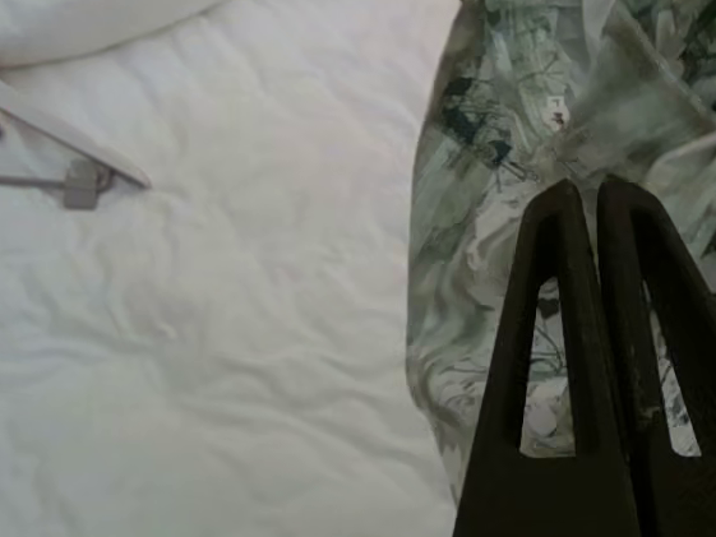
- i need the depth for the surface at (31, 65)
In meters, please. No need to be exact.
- Roughly 0.96 meters
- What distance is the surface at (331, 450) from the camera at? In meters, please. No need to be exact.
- Roughly 0.71 meters
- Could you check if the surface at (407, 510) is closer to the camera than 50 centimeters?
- No
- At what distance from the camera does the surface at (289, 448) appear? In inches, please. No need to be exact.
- Roughly 28 inches
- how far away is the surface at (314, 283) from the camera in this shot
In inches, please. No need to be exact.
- Roughly 32 inches
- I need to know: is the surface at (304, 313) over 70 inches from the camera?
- No
